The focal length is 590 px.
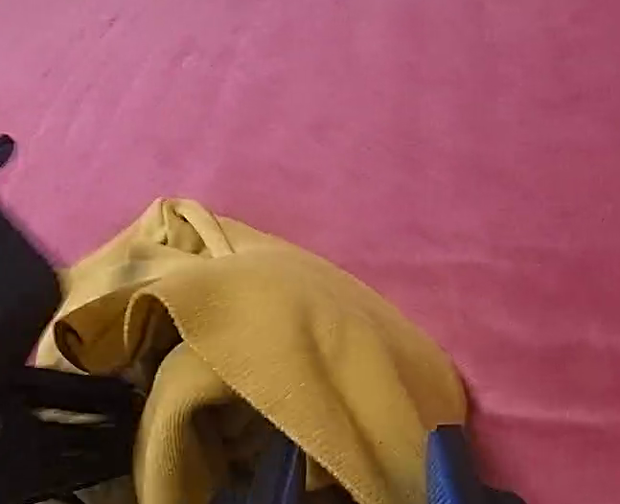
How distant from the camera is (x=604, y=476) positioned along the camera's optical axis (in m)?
0.18

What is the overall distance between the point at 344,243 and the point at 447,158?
0.243 feet

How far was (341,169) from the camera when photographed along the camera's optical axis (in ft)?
1.05

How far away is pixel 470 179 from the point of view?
289 mm

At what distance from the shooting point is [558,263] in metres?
0.24

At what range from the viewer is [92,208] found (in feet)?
1.23

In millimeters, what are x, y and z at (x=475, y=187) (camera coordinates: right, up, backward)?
(81, 32, -284)

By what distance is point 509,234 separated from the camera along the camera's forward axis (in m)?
0.26

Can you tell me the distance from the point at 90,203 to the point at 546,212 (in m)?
0.28

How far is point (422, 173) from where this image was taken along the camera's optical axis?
30.0cm

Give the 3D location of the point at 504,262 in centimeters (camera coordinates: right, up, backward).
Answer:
(8.5, -0.4, -25.1)

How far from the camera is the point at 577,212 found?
25.6 centimetres

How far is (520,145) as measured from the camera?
0.29m

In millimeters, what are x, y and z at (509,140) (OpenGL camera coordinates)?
(105, 60, -299)

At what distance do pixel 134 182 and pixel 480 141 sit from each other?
0.22 metres
